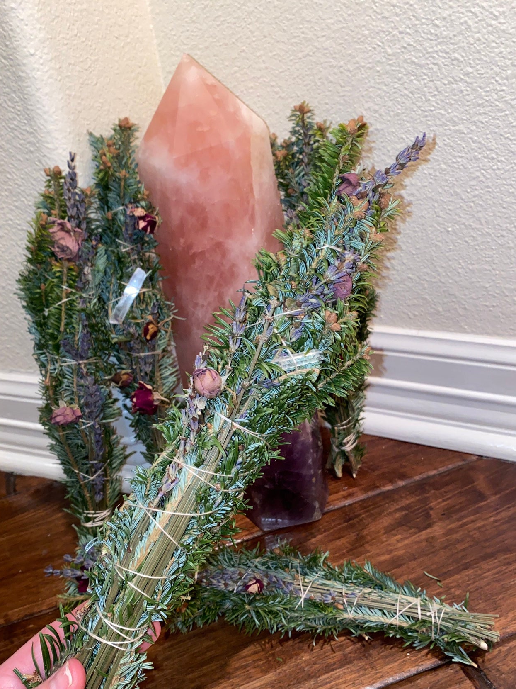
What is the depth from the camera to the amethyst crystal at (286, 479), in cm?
77.0
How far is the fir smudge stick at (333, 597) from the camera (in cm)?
64.0
